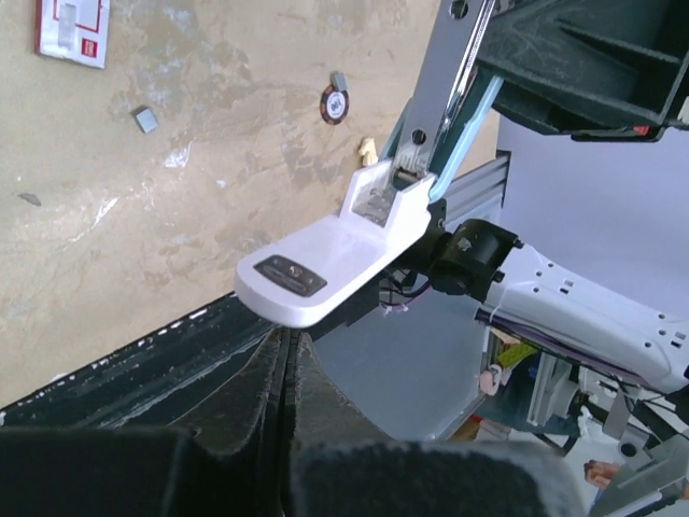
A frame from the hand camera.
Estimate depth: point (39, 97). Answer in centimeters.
~28.0 centimeters
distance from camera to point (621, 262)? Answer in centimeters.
~73.8 centimeters
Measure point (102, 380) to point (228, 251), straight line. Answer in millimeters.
~154 millimeters
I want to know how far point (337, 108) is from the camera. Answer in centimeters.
~47.4 centimeters
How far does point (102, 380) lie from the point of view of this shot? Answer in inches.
~14.5 inches
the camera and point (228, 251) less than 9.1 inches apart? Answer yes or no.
no
